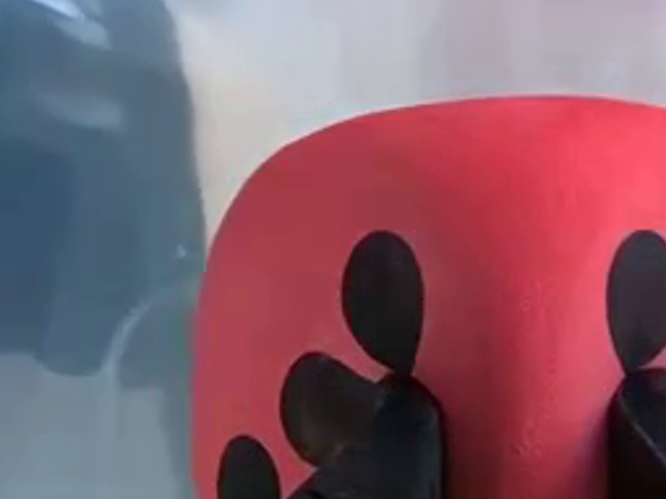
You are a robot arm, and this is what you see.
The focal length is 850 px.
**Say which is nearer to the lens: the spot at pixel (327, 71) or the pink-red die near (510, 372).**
The pink-red die near (510, 372).

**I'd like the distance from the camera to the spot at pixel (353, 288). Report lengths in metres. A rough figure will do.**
Approximately 0.11 m.

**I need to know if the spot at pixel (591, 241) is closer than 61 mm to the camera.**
Nope.

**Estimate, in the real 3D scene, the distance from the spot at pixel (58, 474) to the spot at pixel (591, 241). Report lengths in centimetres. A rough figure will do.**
Approximately 23 cm.

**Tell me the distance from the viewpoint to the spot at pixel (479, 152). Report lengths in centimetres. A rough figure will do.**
Approximately 9 cm.

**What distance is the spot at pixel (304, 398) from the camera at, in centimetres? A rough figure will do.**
Approximately 11 cm.

